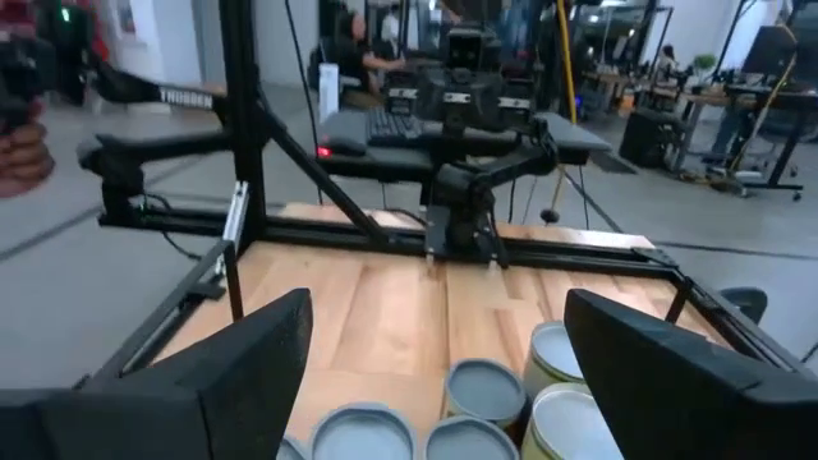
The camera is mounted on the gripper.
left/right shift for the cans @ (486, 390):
5.3 centimeters right
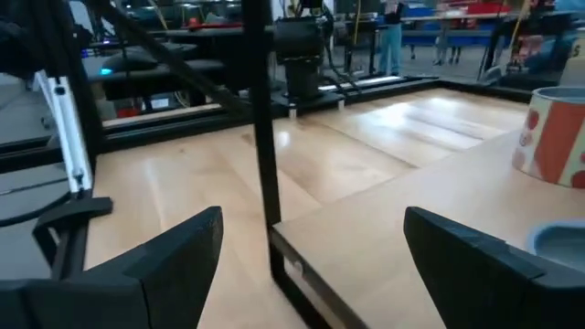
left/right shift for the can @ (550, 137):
16.5 centimeters right
